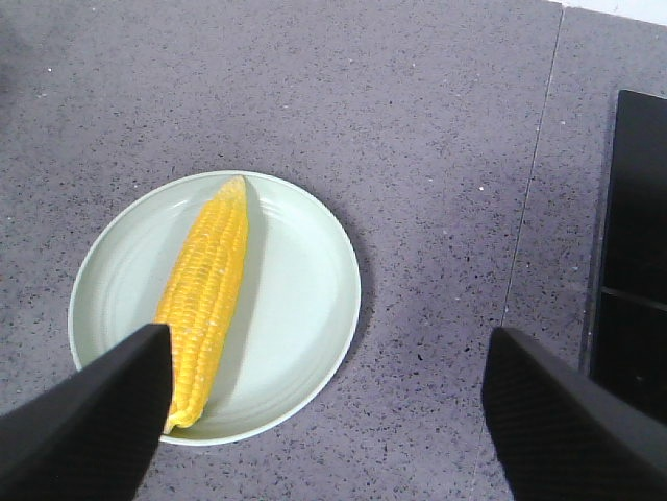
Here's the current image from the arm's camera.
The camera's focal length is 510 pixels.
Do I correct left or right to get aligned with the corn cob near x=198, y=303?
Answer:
left
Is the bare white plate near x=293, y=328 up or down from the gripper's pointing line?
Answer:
down
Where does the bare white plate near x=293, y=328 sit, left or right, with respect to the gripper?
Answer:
left
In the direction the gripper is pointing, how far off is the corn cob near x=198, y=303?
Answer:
about 18.5 cm
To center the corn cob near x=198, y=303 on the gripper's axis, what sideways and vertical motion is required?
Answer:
left: 8.2 cm; down: 8.6 cm
